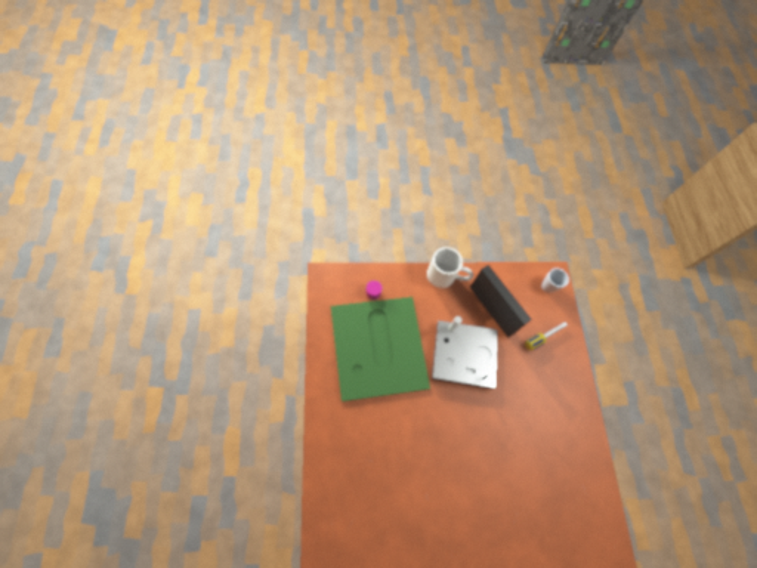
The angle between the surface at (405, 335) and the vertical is 90°.
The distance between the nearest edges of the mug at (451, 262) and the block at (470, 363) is 9 cm.
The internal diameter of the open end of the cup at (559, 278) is 4 cm.
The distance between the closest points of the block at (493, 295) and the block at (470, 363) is 2 cm.
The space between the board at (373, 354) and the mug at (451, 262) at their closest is 6 cm.
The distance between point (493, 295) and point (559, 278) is 20 cm.
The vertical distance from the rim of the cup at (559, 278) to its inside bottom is 5 cm.
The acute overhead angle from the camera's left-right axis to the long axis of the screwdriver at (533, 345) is 30°.
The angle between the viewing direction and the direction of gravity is 24°.
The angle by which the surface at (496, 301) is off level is 89°.
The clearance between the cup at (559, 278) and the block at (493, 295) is 12 cm.
